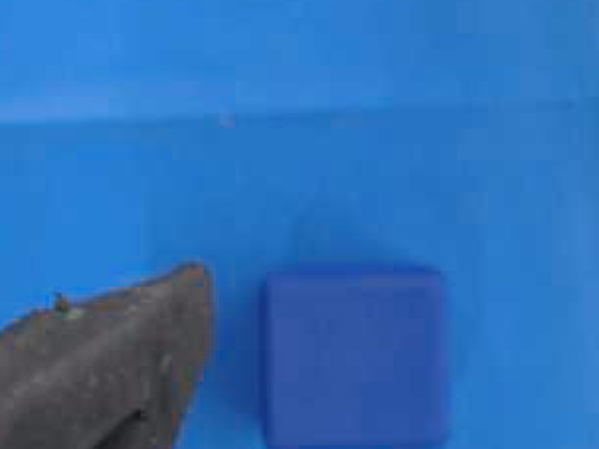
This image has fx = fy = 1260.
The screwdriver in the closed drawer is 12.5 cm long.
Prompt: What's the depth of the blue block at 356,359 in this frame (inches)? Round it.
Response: Roughly 11 inches.

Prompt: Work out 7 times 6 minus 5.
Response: 37

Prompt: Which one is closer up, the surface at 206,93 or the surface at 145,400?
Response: The closer one is the surface at 145,400.

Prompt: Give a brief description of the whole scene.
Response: A dark blue, square-looking block sits on a brighter blue surface. A dark grey, worn-looking gripper finger reaches in from the lower left. A lighter band and a line run across the upper part of the surface.

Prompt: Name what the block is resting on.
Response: A bright blue surface

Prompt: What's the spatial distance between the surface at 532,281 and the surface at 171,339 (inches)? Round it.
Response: Roughly 7 inches.

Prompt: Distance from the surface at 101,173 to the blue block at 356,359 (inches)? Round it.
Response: About 3 inches, straight-line.

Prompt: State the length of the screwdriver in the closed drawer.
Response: The screwdriver is 12.5 cm long.

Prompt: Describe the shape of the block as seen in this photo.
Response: The block looks square with slightly rounded corners.

